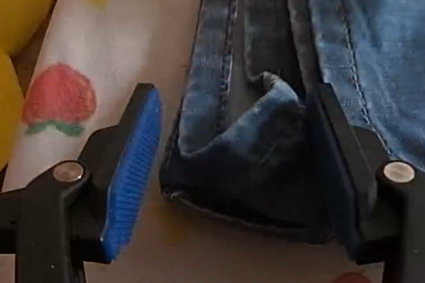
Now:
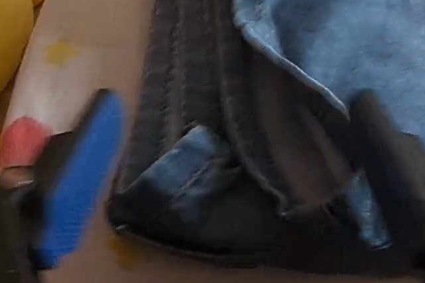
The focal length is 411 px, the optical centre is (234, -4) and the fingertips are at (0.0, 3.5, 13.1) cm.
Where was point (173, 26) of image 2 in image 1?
out of view
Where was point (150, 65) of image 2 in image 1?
[208, 8]
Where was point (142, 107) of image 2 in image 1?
[199, 53]
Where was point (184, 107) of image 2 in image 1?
[249, 55]
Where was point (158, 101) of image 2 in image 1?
[218, 47]
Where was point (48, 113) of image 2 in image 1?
[86, 56]
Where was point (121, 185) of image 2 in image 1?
[183, 145]
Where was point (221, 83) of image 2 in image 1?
[292, 29]
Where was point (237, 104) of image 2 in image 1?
[312, 54]
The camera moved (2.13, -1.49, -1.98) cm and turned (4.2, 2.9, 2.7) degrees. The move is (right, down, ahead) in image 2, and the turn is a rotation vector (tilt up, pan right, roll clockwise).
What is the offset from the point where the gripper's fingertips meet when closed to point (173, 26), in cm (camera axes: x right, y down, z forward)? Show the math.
Same point in image 1: out of view, so can't triangulate
Estimated depth: about 21.4 cm
Right of the camera = (x - centre x) * depth / focal length = (173 - 234) * 21.4 / 411 = -3.2 cm
Down from the camera = (y - centre y) * depth / focal length = (26 - (-4)) * 21.4 / 411 = 1.6 cm
Offset = (right, down, depth) - fingertips = (-3.2, 1.6, 21.4) - (0.0, 3.5, 13.1) = (-3.2, -1.9, 8.3) cm
Would the fingertips close on that exact spot? no
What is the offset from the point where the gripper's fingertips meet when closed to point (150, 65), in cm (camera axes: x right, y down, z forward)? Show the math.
Same point in image 1: (208, 8)
Lens distortion: small
Without the rotation = (208, 8) rotated by (-4.2, -2.9, -2.7) degrees = (188, 40)
Shift in x = 188 - 150 = 38 px
Pixels from centre = 188 - 234 = -46 px
Depth = (focal length * move right - pixels from centre * move ahead) / shift = (411 * 2.13 - (-46) * (-1.98)) / 38 = (875.43 - 91.08) / 38 = 784.35 / 38 = 20.6 cm
Right of the camera: about -4.3 cm
Down from the camera: about 3.6 cm
Offset = (right, down, depth) - fingertips = (-4.3, 3.6, 20.6) - (0.0, 3.5, 13.1) = (-4.3, 0.1, 7.5) cm
Would the fingertips close on that exact spot? no
